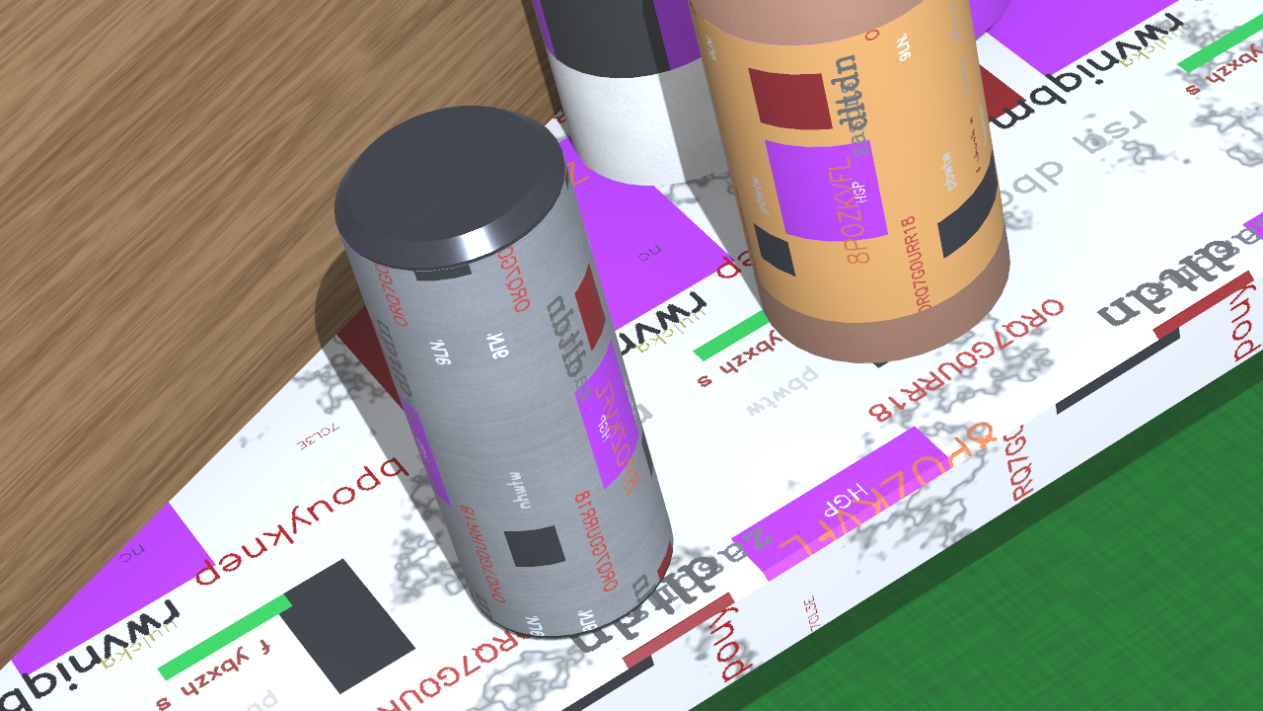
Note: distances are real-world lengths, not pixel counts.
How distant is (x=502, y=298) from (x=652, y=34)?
7.00 inches

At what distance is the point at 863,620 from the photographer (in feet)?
5.207

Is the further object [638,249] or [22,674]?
[638,249]

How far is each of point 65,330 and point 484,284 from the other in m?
0.147

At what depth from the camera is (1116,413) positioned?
2.662 feet

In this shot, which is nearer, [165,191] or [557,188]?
[557,188]

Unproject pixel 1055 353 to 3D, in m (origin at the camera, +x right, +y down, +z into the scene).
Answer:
(0.109, -0.001, 0.806)

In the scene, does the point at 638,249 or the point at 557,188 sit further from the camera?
the point at 638,249

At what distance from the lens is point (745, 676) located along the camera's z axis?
5.173ft

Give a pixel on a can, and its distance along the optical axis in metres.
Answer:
(507, 366), 0.701 metres

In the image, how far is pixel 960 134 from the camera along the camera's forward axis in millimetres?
779

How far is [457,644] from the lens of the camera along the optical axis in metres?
0.776

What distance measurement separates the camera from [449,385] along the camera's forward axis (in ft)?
2.317

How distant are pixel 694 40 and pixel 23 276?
19.9cm

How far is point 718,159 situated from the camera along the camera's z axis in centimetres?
88.1

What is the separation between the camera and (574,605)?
758 millimetres

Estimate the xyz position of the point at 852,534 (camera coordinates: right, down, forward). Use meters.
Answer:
(0.055, 0.045, 0.780)

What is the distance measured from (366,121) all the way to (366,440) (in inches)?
3.44
